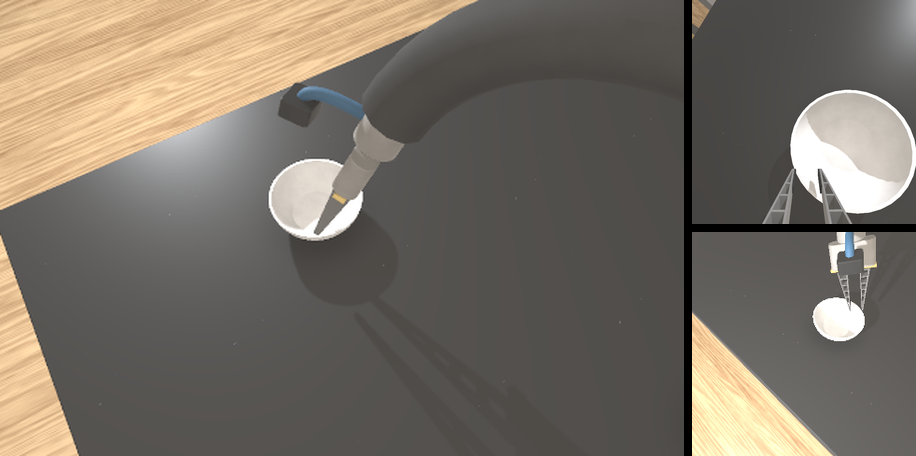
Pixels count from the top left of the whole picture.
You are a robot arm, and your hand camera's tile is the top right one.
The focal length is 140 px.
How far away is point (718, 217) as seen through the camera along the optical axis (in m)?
0.212

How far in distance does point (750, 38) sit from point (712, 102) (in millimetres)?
132

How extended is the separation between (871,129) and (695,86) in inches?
12.34

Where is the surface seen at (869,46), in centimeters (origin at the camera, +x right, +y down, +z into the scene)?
(8.6, -8.5, 17.9)

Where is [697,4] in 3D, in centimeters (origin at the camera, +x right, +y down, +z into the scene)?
(-120.5, -121.4, 160.8)

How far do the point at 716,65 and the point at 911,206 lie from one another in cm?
35.3

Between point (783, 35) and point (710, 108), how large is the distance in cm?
17.8

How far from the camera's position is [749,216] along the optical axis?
196 millimetres

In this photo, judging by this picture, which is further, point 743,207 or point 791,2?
point 791,2

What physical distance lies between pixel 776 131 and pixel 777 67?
0.327 ft

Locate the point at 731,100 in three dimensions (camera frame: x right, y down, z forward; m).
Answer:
(-0.122, -0.020, 0.237)

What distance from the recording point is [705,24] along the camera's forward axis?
0.938ft

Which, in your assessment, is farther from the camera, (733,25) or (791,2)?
(733,25)

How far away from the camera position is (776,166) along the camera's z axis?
0.194 m

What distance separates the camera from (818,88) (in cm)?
19.2

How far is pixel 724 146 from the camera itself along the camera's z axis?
8.95 inches

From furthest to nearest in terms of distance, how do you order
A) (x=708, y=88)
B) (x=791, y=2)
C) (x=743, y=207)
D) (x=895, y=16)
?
(x=708, y=88), (x=791, y=2), (x=743, y=207), (x=895, y=16)

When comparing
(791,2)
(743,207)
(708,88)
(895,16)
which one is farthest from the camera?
(708,88)

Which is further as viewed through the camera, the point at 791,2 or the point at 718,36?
the point at 718,36

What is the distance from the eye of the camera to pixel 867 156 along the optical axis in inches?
6.19

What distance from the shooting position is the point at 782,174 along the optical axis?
19.0cm

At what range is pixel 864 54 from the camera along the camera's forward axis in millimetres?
179

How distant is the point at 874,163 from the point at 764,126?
0.155m
